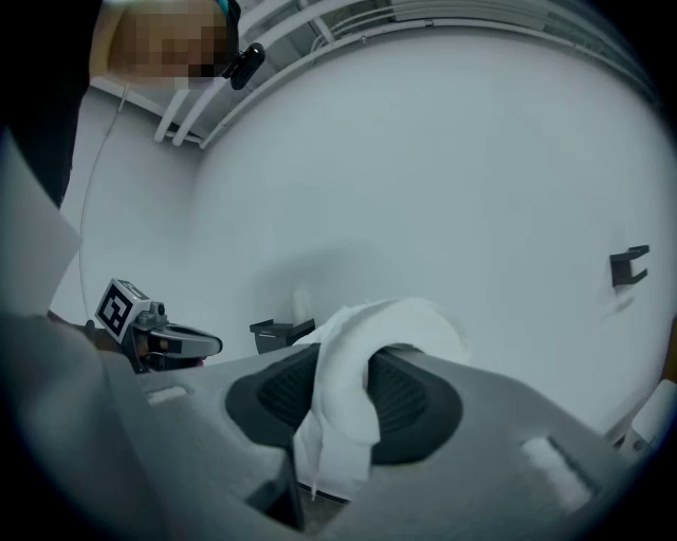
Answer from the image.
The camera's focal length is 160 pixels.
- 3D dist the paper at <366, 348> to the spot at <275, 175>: 29.1 inches
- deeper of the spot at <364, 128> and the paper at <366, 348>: The spot at <364, 128>
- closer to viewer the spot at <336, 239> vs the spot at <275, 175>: The spot at <336, 239>
